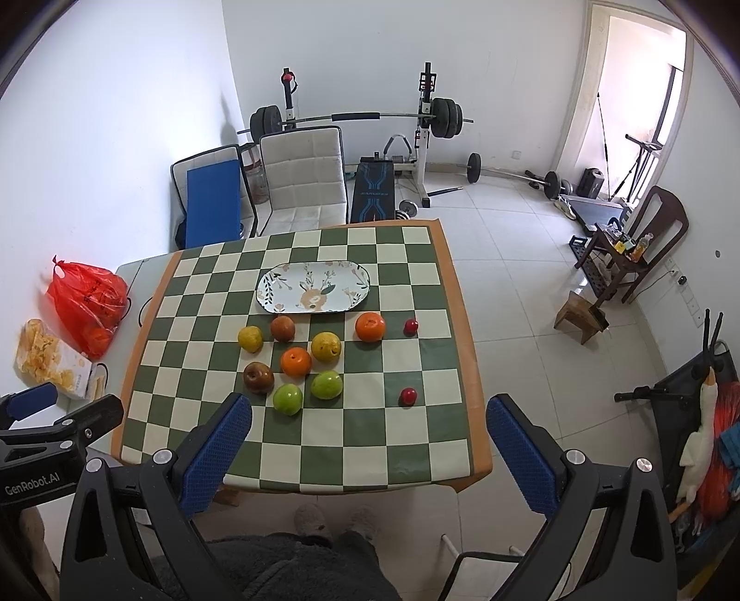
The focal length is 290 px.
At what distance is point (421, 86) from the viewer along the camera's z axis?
59.24 inches

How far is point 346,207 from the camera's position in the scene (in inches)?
53.38

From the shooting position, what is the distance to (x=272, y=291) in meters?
0.677

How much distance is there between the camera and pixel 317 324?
24.86 inches

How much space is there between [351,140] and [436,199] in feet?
2.883

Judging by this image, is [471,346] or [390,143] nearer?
[471,346]

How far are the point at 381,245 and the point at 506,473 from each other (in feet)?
3.531

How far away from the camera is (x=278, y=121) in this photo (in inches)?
65.04

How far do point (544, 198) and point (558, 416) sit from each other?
6.979 ft

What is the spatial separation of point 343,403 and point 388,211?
1.509 metres

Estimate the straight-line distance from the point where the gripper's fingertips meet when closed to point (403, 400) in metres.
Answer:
0.416

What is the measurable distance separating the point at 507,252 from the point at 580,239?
801 millimetres

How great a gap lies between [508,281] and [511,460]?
1.760 m

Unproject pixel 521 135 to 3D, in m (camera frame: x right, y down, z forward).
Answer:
(1.443, -1.672, 2.000)

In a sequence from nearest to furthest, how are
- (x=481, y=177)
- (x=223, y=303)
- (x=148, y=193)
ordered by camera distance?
(x=223, y=303) → (x=148, y=193) → (x=481, y=177)

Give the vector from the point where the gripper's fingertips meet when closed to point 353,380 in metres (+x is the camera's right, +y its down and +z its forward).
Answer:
(-0.030, 0.097, 0.427)

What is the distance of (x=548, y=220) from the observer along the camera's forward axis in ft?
6.629

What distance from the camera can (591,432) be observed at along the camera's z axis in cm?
105.7

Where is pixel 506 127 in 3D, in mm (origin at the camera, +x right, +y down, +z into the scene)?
(1260, -1687, 1961)

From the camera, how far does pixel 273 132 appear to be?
1596 millimetres

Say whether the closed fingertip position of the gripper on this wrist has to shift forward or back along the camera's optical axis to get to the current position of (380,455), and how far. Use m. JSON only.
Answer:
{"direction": "forward", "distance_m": 0.343}

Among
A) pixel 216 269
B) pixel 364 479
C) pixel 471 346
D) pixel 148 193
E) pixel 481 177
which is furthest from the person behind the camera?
pixel 481 177

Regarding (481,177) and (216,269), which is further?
(481,177)

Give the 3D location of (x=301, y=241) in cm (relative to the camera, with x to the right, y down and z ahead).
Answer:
(-19.2, -20.9, 79.1)

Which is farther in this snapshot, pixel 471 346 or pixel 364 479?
pixel 471 346

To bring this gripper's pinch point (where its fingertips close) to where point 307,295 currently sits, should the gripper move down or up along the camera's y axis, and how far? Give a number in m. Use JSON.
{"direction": "up", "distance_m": 0.080}

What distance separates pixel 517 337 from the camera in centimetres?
140.1
